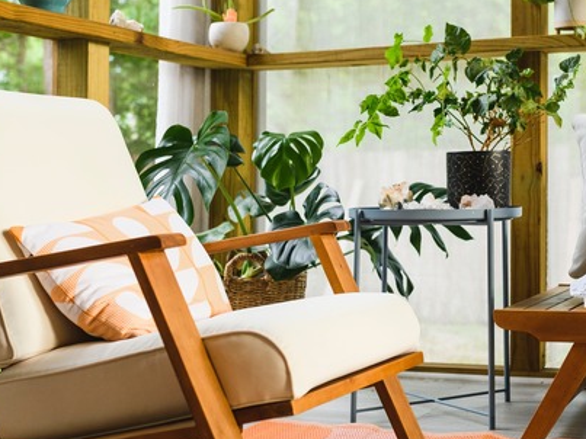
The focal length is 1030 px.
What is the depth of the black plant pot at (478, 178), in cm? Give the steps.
Edge pixels: (446, 178), (510, 178)
Actual size ≈ 20.5 cm
Apparent size = 510 − 446 = 64 px
Depth = focal length × actual size / apparent size = 1030 × 20.5 / 64 = 329.9 cm
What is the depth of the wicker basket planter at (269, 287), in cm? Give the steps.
Edge pixels: (222, 280), (306, 280)
Actual size ≈ 29.1 cm
Apparent size = 306 − 222 = 84 px
Depth = focal length × actual size / apparent size = 1030 × 29.1 / 84 = 356.8 cm
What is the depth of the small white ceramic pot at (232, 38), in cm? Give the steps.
Edge pixels: (207, 36), (251, 36)
Actual size ≈ 16.6 cm
Apparent size = 251 − 207 = 44 px
Depth = focal length × actual size / apparent size = 1030 × 16.6 / 44 = 388.6 cm
